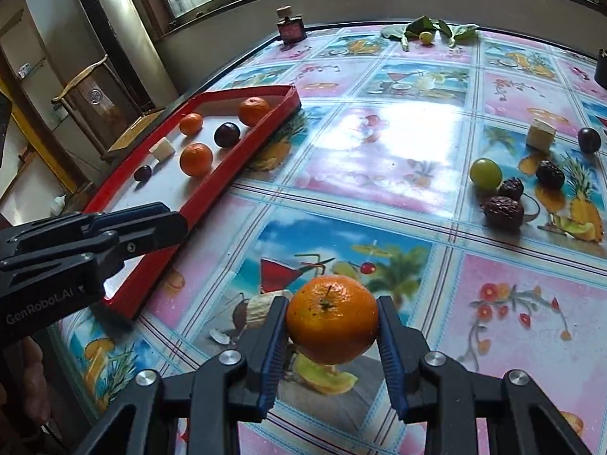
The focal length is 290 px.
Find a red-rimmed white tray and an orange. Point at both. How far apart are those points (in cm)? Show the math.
Red-rimmed white tray: pixel (198, 190), depth ≈ 22.2 cm
Orange: pixel (332, 313), depth ≈ 9.7 cm
Difference across the image ≈ 13.0 cm
Depth difference = 22.2 − 9.7 = 12.5 cm
Distance = √(difference across the image² + depth difference²) = √(13.0² + 12.5²) = 18.0 cm
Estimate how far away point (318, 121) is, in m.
0.29
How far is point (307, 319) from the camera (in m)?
0.10
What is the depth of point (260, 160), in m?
0.28
